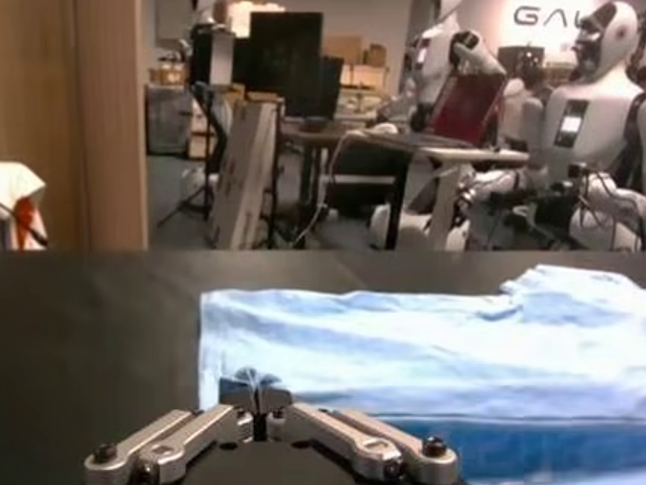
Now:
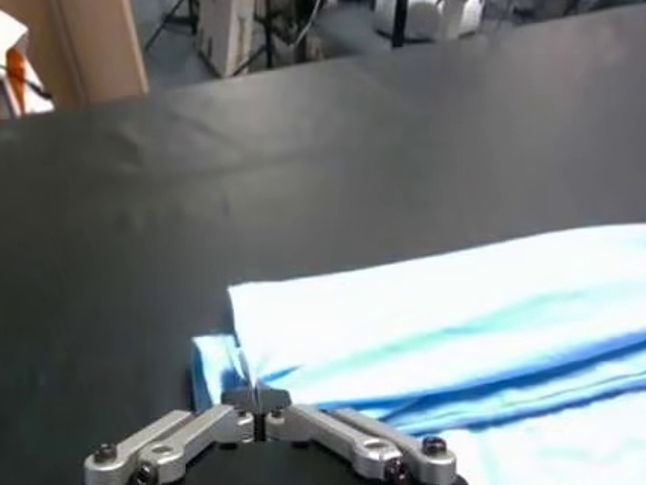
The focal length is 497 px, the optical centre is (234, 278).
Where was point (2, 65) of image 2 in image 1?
[8, 208]
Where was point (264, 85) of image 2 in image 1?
[245, 260]
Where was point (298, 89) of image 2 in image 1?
[276, 269]
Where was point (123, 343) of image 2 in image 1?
out of view
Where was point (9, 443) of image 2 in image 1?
out of view
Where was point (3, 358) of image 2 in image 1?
out of view
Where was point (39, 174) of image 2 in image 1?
out of view
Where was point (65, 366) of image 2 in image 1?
out of view
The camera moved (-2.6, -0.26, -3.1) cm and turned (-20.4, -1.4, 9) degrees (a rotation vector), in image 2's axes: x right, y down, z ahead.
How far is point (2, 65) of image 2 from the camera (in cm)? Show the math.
Match in image 1: (8, 208)
Lens distortion: small
With the camera's turn undone = (8, 208) rotated by (20.4, 1.4, -9) degrees = (-25, 54)
Parallax in x = -25 - 2 = -27 px
Pixels from centre = -25 - 234 = -259 px
Depth = (focal length * move right - pixels from centre * move ahead) / parallax = (497 * (-2.6) - (-259) * (-3.1)) / (-27) = (-1292.2 - 802.9) / (-27) = -2095.1 / (-27) = 77.6 cm
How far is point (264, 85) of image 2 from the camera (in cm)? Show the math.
Match in image 1: (245, 260)
Lens distortion: small
With the camera's turn undone = (245, 260) rotated by (20.4, 1.4, -9) degrees = (241, 70)
Parallax in x = 241 - 264 = -23 px
Pixels from centre = 241 - 234 = 7 px
Depth = (focal length * move right - pixels from centre * move ahead) / parallax = (497 * (-2.6) - 7 * (-3.1)) / (-23) = (-1292.2 - (-21.7)) / (-23) = -1270.5 / (-23) = 55.2 cm
